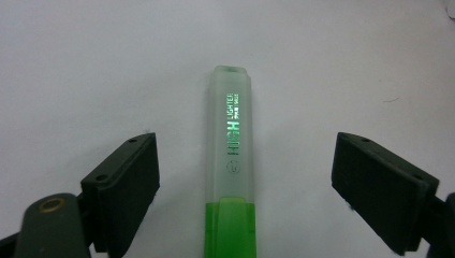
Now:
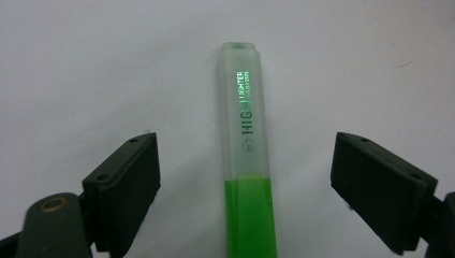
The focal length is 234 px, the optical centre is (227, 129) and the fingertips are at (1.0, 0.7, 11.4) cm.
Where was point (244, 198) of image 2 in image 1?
[225, 223]
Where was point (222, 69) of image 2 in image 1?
[212, 90]
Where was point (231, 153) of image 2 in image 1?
[214, 174]
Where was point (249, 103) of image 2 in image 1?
[237, 124]
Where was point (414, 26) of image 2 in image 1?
[400, 66]
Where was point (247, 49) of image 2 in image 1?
[238, 73]
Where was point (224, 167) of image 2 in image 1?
[207, 188]
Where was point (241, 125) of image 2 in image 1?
[228, 145]
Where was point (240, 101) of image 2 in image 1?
[228, 122]
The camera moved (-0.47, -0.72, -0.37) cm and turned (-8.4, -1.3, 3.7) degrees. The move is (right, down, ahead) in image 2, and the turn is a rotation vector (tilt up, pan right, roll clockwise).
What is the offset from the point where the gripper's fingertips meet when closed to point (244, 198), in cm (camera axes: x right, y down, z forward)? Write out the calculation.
In image 1: (225, 223)
Lens distortion: small
Corrected for the turn = (225, 223) rotated by (8.4, 1.3, -3.7) degrees = (235, 185)
Parallax in y = 185 − 198 = -13 px
Pixels from centre = 185 − 129 = 56 px
Depth = (focal length × move down − pixels from centre × move ahead) ÷ parallax = (234 × (-0.72) − 56 × (-0.37)) ÷ (-13) = (-168.48 − (-20.72)) ÷ (-13) = -147.76 ÷ (-13) = 11.4 cm
Right of the camera = (x − centre x) × depth ÷ focal length = (244 − 227) × 11.4 ÷ 234 = 0.8 cm
Down from the camera = (y − centre y) × depth ÷ focal length = (198 − 129) × 11.4 ÷ 234 = 3.4 cm
From the fingertips = (right, down, depth) − fingertips = (0.8, 3.4, 11.4) − (1.0, 0.7, 11.4) = (-0.2, 2.7, 0.0) cm
Between the fingers? no
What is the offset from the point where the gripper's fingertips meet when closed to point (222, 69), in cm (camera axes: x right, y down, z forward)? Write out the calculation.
In image 1: (212, 90)
Lens distortion: small
Corrected for the turn = (212, 90) rotated by (8.4, 1.3, -3.7) degrees = (213, 55)
Parallax in y = 55 − 69 = -14 px
Pixels from centre = 55 − 129 = -74 px
Depth = (focal length × move down − pixels from centre × move ahead) ÷ parallax = (234 × (-0.72) − (-74) × (-0.37)) ÷ (-14) = (-168.48 − 27.38) ÷ (-14) = -195.86 ÷ (-14) = 14.0 cm
Right of the camera = (x − centre x) × depth ÷ focal length = (222 − 227) × 14.0 ÷ 234 = -0.3 cm
Down from the camera = (y − centre y) × depth ÷ focal length = (69 − 129) × 14.0 ÷ 234 = -3.6 cm
From the fingertips = (right, down, depth) − fingertips = (-0.3, -3.6, 14.0) − (1.0, 0.7, 11.4) = (-1.3, -4.3, 2.6) cm
Between the fingers? no
